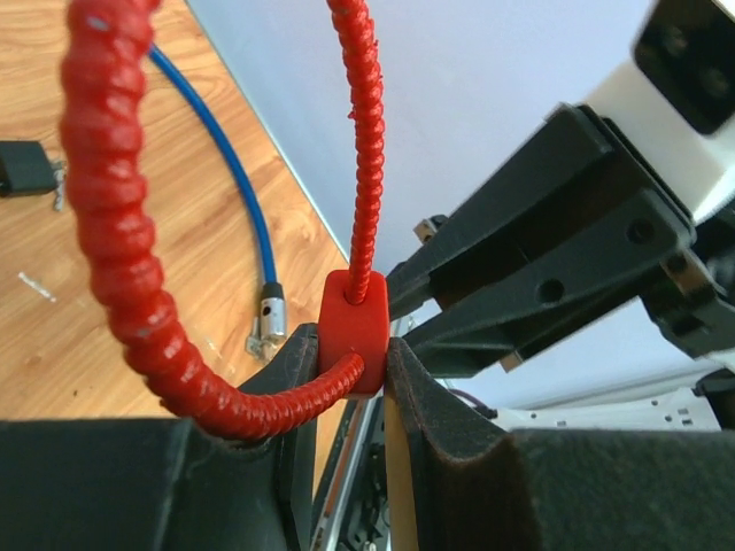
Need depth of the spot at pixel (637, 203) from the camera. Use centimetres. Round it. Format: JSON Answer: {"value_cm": 16}
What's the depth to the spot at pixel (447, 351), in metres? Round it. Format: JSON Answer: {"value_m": 0.20}
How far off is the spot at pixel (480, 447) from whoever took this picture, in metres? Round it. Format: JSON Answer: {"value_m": 0.07}
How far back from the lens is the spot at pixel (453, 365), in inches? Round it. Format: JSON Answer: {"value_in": 8}
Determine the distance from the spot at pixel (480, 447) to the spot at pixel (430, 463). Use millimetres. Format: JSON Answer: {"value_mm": 10}
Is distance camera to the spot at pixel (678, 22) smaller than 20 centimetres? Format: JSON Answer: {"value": true}
